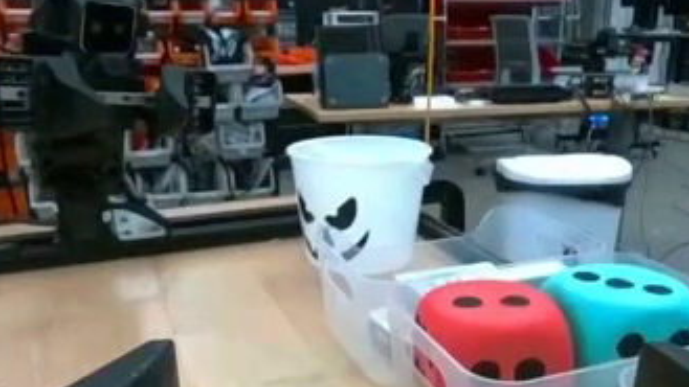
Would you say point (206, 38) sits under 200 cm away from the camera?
no
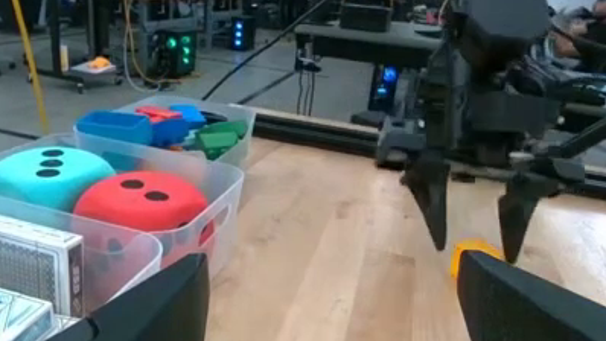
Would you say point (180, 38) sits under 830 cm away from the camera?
yes
